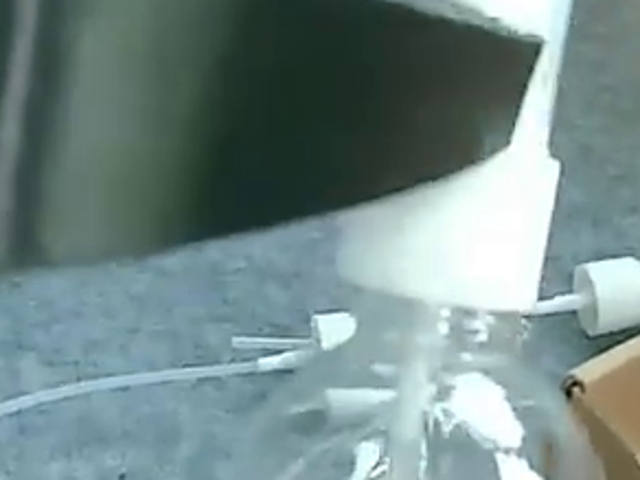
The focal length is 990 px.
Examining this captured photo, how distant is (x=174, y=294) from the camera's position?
323mm

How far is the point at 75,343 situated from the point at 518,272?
0.710ft

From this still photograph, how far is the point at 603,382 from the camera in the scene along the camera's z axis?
23.4 centimetres

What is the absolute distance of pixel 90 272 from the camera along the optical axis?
33.4 cm

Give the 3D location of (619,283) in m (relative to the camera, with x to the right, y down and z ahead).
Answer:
(0.090, 0.013, 0.291)

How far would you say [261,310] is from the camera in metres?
0.316

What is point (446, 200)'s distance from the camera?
0.363 feet

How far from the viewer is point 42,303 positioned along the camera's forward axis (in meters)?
0.321

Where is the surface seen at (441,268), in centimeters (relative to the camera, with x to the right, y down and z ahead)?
(1.4, 0.3, 11.2)

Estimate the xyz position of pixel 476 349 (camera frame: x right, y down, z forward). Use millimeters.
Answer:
(18, 12, 111)

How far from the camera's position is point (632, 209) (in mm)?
356

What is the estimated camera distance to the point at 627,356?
0.776 ft

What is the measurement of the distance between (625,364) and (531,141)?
140mm

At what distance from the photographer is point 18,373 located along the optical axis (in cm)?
29.6
